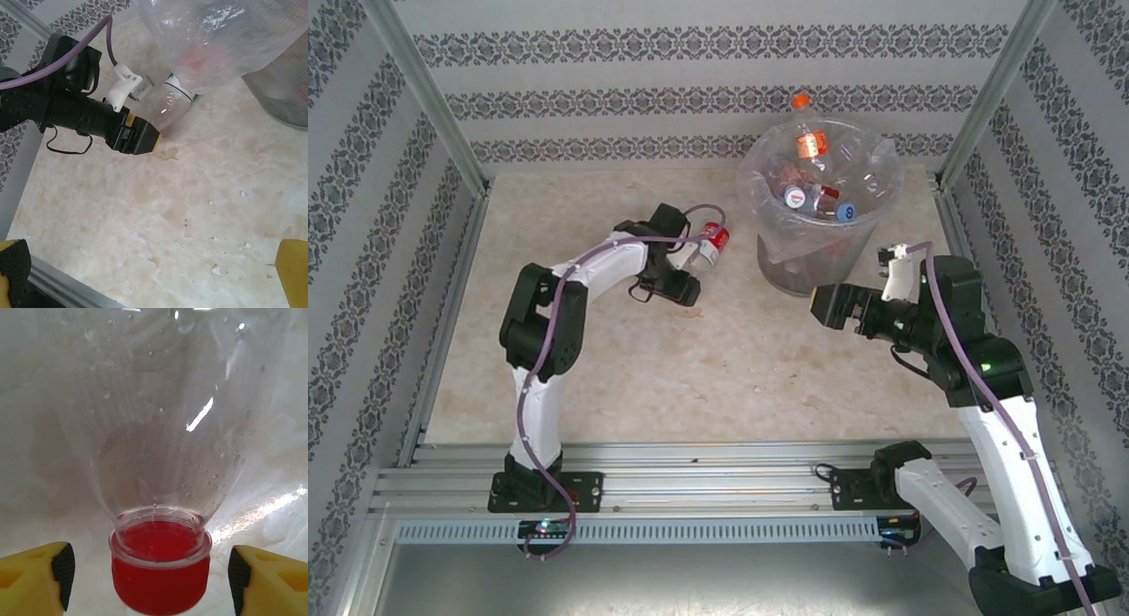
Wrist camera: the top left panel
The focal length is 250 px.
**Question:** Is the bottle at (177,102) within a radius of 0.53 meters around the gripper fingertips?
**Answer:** Yes

